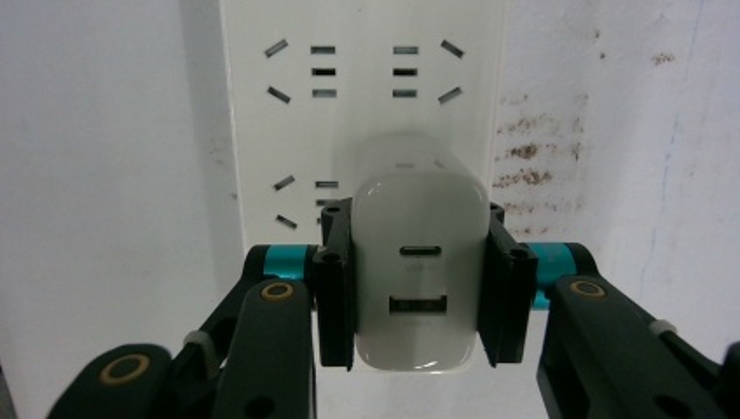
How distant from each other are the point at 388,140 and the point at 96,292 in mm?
150

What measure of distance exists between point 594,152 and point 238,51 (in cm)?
13.8

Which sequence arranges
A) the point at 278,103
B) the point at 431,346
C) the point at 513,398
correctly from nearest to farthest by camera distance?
the point at 431,346
the point at 278,103
the point at 513,398

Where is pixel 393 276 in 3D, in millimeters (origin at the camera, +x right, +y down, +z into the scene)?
(6, 16, 88)

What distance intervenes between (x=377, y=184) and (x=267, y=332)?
0.124ft

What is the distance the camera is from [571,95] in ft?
0.479

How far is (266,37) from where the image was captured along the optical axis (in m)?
0.113

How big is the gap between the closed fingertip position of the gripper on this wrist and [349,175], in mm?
27

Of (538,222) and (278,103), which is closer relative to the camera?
(278,103)

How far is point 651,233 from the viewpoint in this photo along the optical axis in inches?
6.43

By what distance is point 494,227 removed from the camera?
3.63 inches

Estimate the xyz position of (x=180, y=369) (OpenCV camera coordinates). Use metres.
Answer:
(-0.030, 0.025, 0.060)

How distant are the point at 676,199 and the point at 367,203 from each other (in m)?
0.150

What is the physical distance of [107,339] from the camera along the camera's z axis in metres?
0.177

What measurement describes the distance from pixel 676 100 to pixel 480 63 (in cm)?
9.1

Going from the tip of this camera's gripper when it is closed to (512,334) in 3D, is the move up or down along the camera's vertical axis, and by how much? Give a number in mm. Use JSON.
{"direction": "down", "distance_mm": 21}

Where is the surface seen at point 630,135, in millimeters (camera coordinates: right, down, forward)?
(105, -30, 151)

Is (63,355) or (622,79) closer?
(622,79)

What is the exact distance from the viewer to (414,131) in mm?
122

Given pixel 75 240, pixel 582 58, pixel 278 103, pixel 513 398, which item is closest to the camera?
pixel 278 103

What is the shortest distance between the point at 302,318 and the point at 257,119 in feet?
0.253

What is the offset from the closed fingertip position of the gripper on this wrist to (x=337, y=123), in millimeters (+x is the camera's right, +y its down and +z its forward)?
(-19, -34, 8)

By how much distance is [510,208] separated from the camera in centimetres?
15.9

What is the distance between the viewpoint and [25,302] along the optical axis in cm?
17.1

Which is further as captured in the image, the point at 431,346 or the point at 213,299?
the point at 213,299

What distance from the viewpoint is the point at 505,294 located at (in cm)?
8.0

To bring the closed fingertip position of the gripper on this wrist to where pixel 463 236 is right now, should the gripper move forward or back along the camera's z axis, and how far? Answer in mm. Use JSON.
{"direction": "back", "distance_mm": 26}
